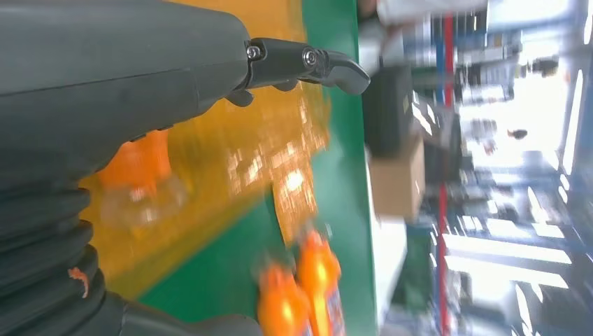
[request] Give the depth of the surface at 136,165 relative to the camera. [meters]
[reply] Around 0.21 meters
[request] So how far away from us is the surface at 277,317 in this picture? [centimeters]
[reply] Around 44 centimeters
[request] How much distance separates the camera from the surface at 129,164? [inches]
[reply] Around 8 inches
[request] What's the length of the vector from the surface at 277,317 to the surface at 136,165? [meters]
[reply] Around 0.32 meters
